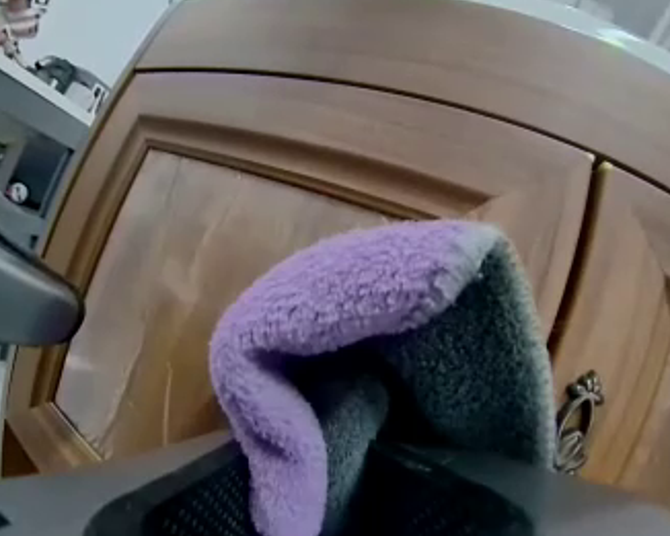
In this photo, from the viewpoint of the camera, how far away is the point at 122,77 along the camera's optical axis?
0.580 feet

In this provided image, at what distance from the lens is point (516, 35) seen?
116 millimetres

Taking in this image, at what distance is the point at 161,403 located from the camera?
0.129 meters

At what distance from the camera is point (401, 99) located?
0.401 ft

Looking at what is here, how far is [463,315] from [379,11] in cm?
15.7

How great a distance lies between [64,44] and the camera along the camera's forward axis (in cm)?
159.4

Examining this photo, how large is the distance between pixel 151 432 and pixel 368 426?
0.369 feet

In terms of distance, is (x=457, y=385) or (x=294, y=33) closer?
(x=457, y=385)

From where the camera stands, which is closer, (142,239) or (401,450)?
(401,450)

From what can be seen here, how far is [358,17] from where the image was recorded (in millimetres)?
137

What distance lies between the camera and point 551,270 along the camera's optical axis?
96 mm

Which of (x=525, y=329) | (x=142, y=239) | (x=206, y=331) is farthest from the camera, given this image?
(x=142, y=239)

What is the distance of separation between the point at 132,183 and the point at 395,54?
0.527 feet

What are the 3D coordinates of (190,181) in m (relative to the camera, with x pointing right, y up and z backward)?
(-0.075, 0.046, -0.150)

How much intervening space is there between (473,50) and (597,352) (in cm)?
13.3

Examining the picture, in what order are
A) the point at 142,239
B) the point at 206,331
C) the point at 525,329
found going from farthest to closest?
the point at 142,239, the point at 206,331, the point at 525,329

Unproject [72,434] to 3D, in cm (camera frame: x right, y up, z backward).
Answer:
(-15.8, -10.1, -13.7)

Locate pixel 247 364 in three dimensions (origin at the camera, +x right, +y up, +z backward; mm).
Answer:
(-20, -23, -69)

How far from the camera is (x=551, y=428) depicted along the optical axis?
0.246 ft

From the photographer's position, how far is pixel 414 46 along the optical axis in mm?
126

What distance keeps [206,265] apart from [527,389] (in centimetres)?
13.3

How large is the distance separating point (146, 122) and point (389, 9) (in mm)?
153

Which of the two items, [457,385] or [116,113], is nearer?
[457,385]
